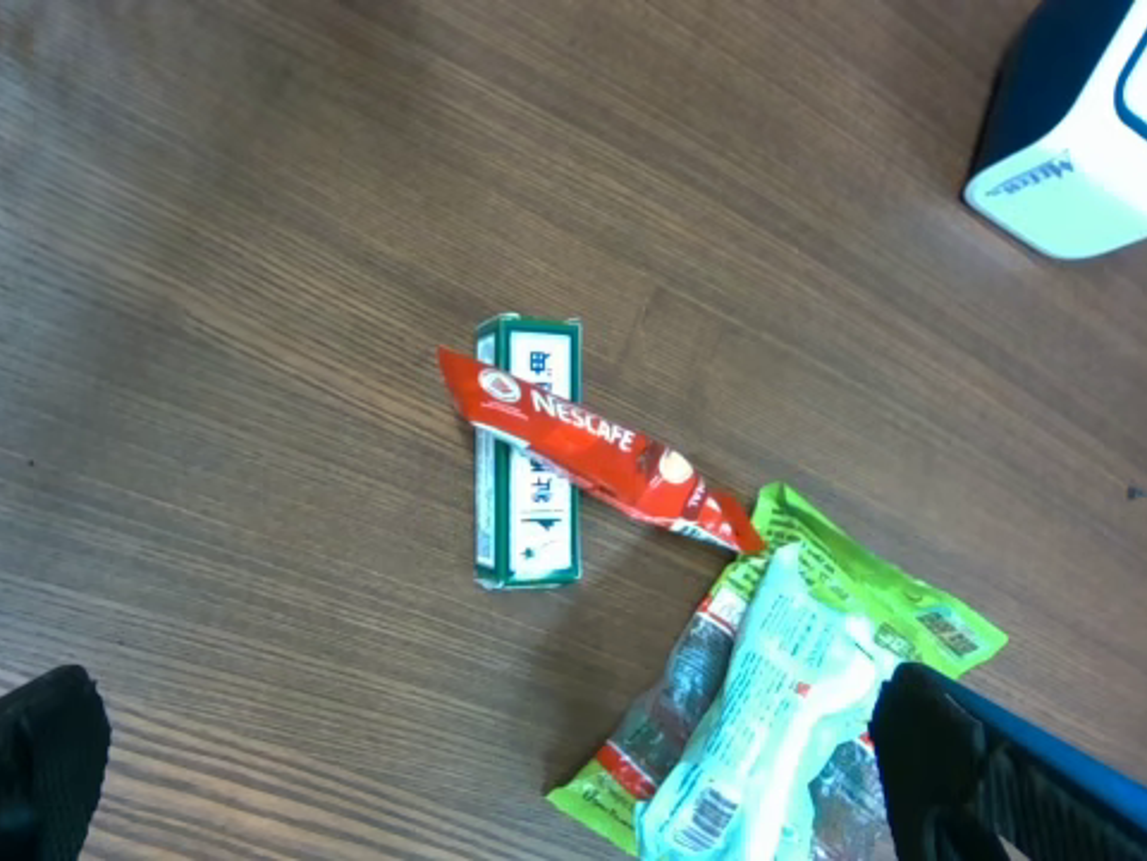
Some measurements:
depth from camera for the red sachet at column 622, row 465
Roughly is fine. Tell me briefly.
The red sachet at column 622, row 465 lies at roughly 0.28 m from the camera.
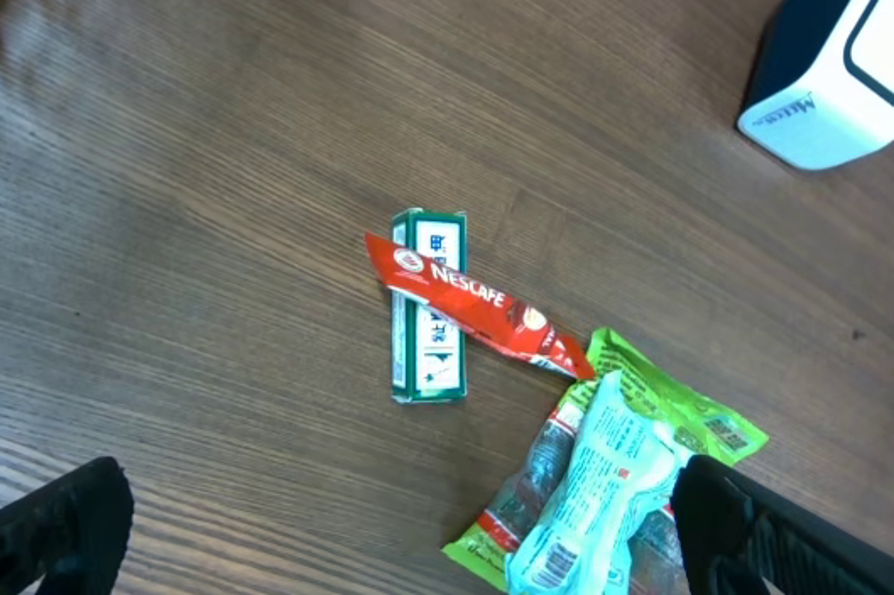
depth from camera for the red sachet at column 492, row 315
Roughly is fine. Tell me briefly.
The red sachet at column 492, row 315 lies at roughly 0.28 m from the camera.
